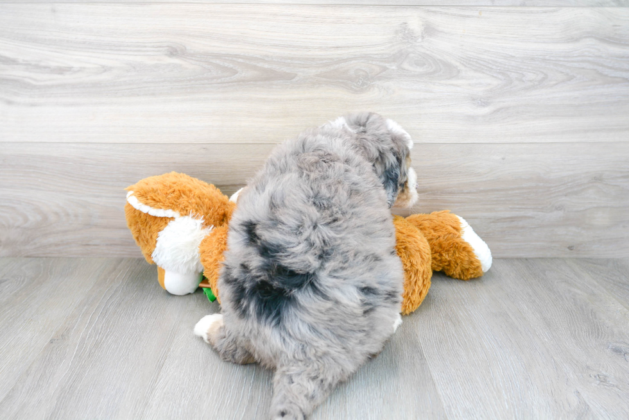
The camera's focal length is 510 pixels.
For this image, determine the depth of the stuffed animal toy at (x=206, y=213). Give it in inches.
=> 27.7
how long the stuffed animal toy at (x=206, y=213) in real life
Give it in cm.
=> 50.0
